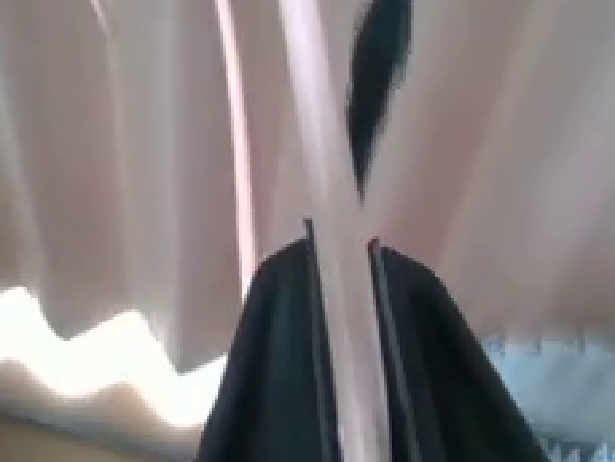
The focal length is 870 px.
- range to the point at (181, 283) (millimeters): 1015
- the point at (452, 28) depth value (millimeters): 739
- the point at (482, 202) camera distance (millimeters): 898
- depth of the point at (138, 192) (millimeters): 920
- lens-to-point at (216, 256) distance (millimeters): 982
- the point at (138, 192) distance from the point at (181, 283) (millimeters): 143
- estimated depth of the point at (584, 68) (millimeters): 764
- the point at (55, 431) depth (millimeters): 1082
